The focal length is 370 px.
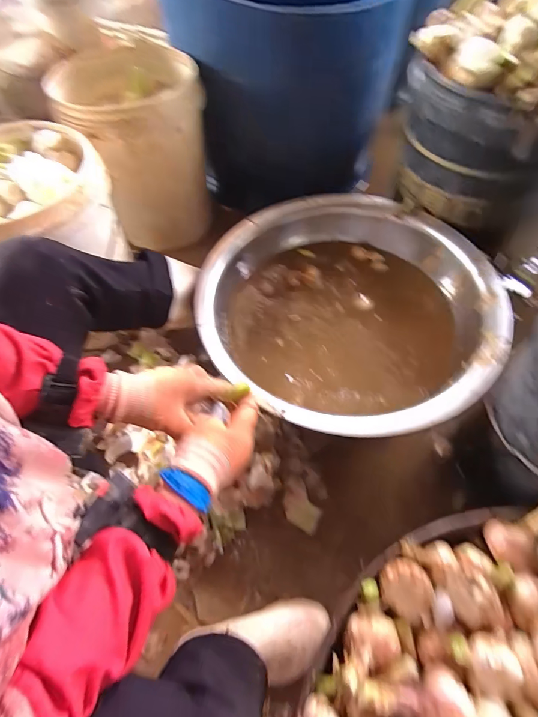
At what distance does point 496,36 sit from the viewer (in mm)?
649

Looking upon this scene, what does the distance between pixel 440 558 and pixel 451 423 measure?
0.337 meters

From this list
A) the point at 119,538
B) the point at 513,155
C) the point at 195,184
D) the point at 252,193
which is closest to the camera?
the point at 119,538

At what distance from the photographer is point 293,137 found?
1032mm

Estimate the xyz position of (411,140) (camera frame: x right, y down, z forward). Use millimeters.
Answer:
(305, -469, 797)

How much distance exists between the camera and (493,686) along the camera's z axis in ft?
1.169

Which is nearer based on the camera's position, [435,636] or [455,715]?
[455,715]

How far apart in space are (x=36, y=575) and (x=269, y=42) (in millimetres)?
991

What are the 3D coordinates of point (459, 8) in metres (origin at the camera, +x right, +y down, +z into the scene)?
(0.377, -0.695, 0.735)

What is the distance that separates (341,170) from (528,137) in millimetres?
585

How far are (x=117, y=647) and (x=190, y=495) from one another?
12.6 cm

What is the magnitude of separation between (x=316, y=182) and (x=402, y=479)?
95.8 centimetres

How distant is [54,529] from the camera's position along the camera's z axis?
0.303 m

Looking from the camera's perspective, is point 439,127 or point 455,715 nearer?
point 455,715

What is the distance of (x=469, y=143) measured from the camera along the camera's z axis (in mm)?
679

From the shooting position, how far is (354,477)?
2.281 feet

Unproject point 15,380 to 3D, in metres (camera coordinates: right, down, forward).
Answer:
(-0.242, 0.021, 0.355)

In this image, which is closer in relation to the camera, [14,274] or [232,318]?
[14,274]

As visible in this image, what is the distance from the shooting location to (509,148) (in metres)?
0.658

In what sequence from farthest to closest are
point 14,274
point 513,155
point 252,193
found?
point 252,193, point 513,155, point 14,274

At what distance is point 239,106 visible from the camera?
96.2cm

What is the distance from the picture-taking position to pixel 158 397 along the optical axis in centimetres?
41.4

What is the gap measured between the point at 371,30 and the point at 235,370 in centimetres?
77.9
